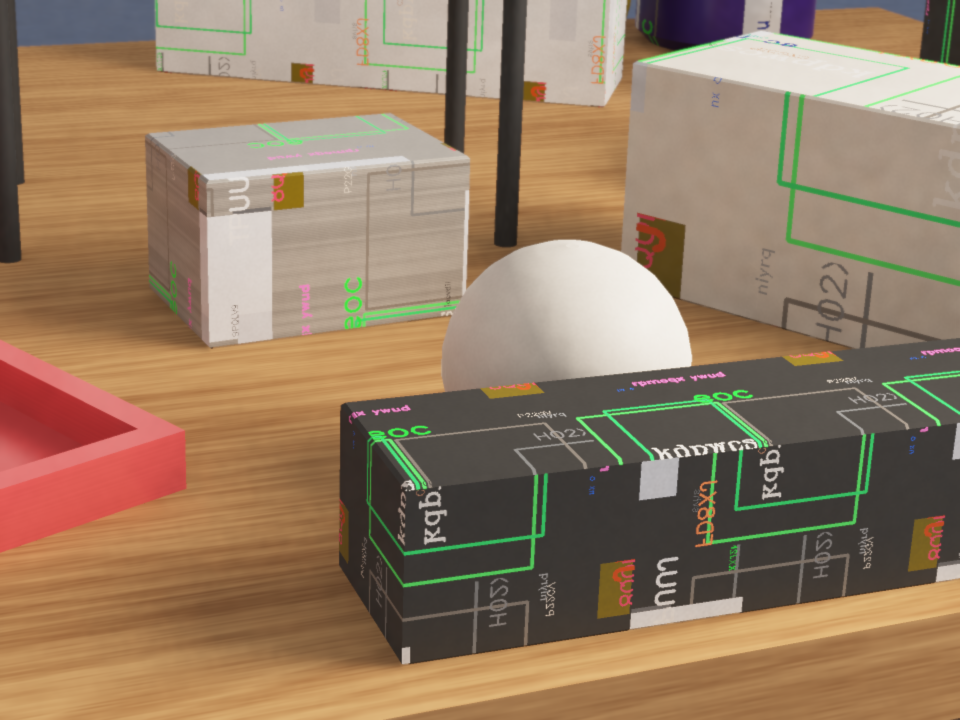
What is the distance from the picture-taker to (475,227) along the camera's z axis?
62.7 cm

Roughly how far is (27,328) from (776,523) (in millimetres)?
238

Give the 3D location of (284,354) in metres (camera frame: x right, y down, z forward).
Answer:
(-0.053, -0.001, 0.513)

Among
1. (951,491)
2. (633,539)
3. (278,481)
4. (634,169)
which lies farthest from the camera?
(634,169)

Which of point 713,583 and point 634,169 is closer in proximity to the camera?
point 713,583

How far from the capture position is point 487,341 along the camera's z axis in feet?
1.351

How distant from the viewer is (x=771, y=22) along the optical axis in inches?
34.93

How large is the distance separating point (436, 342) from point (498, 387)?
13.3 cm

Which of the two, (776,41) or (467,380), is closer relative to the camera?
(467,380)

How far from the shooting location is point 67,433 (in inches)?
17.66

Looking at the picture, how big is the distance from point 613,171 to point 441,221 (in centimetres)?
17.9

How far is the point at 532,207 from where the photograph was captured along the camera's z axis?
65.1 centimetres

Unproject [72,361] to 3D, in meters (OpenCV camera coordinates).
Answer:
(-0.108, 0.000, 0.503)

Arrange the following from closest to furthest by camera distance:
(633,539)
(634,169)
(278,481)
(633,539)
(278,481)
(634,169)

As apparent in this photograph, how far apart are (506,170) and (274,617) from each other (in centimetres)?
25.3

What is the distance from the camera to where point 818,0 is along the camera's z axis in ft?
14.741

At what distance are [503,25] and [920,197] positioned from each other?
0.486 feet

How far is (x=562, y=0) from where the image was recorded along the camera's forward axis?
778 millimetres

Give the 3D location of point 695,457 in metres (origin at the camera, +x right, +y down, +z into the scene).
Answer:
(0.042, 0.019, 0.367)

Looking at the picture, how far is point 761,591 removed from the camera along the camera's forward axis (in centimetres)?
38.4

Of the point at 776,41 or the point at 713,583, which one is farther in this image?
the point at 776,41

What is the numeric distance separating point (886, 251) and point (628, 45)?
417 mm

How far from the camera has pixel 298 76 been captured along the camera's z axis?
0.812 m
